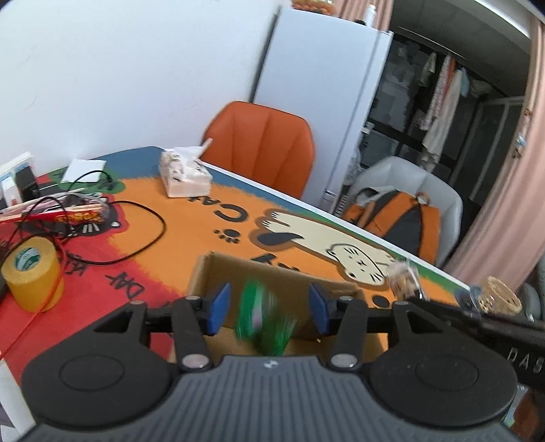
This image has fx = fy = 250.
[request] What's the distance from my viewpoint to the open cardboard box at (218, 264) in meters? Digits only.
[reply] 0.214
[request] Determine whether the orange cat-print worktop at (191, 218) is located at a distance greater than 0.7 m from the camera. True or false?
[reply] False
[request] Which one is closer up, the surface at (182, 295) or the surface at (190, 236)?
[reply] surface at (182, 295)
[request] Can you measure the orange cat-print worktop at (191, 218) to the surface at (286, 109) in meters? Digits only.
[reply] 0.858
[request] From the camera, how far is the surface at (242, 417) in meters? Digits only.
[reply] 0.041
